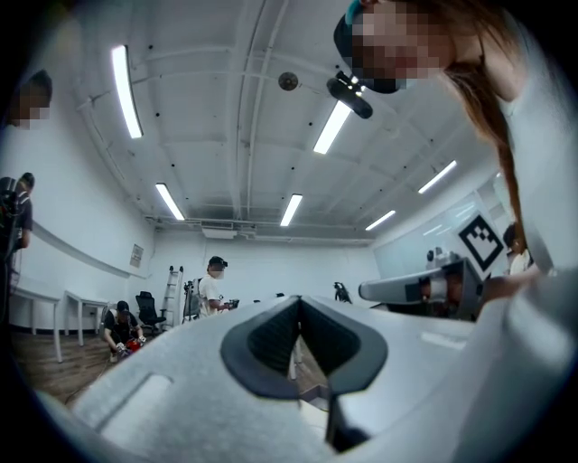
How much extra distance from the camera does the spot at <404, 132> have compared with the spot at <201, 305>? Round it.
0.9 m

How far does the spot at <398, 230> lie from the point of view of this shot? Round it.
4.0 m

i need the depth for the spot at <248, 210>
Round it.
3.3 m

From this vantage point, how far off is the spot at <418, 203>? Round it.
3.4 m

From where this photo was taken, how far away is the spot at <264, 283>? Round it.
3.3 m

Need depth of the spot at <263, 184> from the camera. Round it.
3.0 m

Between the spot at <398, 230> and the spot at <264, 283>, what's the distance? Round it.
4.7 m

